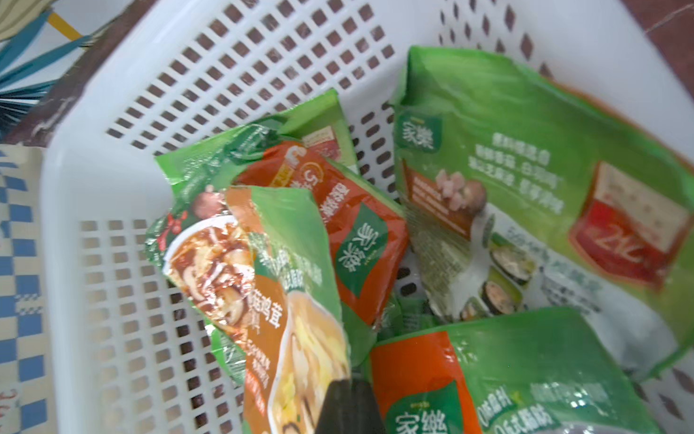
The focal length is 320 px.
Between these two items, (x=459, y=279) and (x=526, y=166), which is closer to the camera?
(x=526, y=166)

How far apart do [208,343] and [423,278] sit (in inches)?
6.06

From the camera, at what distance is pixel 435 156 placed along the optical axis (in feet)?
0.423

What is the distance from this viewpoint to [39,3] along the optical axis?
1.226 feet

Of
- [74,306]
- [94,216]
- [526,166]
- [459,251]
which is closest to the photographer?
[526,166]

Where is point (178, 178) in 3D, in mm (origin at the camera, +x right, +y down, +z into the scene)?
(-117, -25, 222)

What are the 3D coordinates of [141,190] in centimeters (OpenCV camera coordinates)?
(-14.6, -1.7, 22.6)

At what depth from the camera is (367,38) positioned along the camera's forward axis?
17.4 centimetres

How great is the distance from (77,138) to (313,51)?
0.152 metres

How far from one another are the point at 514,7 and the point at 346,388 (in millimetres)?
111

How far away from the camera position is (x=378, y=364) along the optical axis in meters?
0.169

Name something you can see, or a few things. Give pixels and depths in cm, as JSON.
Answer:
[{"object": "bright green packets", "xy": [565, 211], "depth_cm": 9.0}]

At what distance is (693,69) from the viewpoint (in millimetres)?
145

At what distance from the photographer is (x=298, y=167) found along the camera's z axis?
0.193 metres

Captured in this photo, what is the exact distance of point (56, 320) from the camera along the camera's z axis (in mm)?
178

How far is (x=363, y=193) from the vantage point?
0.616 ft

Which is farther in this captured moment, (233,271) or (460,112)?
(233,271)

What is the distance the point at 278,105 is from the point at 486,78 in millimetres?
138
